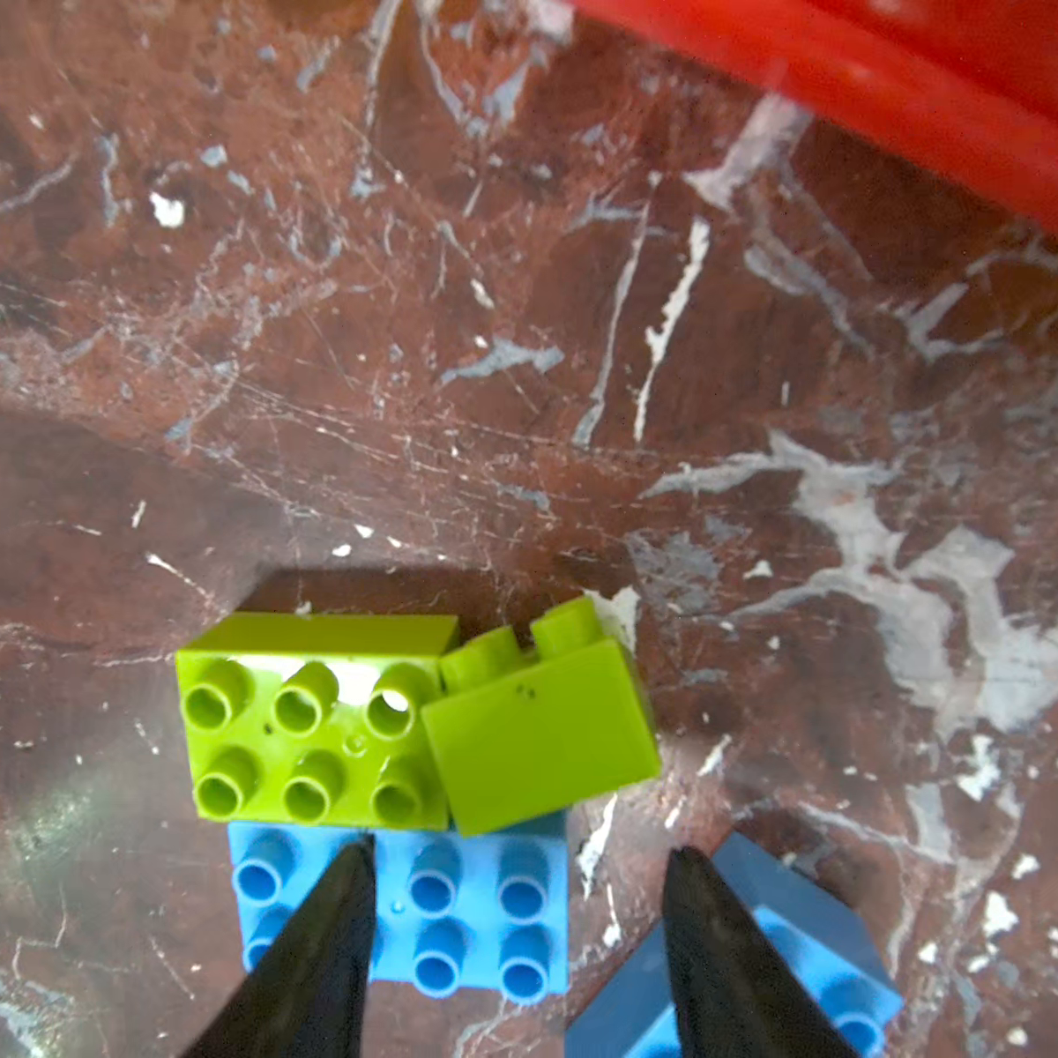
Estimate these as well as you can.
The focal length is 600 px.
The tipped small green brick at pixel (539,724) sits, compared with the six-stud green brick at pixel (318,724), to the right in the photo.
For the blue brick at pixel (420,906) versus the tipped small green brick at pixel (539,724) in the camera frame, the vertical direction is down.
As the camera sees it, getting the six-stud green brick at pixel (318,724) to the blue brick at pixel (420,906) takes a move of 1.6 cm right, 3.2 cm down and 0.5 cm forward.
